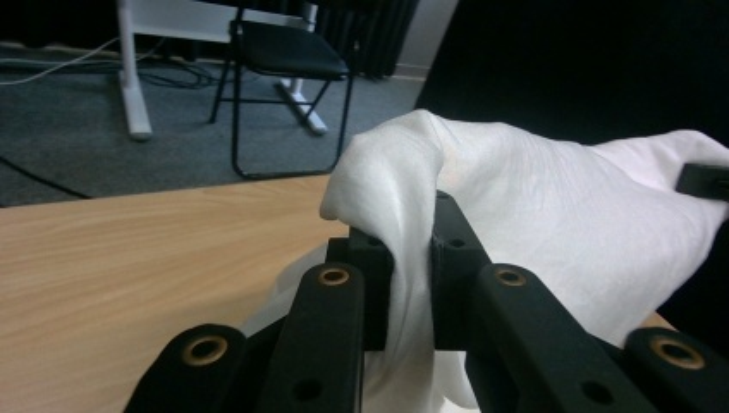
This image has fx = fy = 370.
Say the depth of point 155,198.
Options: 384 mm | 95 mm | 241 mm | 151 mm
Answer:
384 mm
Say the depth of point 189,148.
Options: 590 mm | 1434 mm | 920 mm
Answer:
1434 mm
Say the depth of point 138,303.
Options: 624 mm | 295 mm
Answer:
295 mm
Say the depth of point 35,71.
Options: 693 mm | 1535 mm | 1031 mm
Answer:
1535 mm
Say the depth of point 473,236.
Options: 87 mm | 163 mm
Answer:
87 mm
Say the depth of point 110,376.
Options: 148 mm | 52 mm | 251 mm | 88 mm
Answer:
251 mm
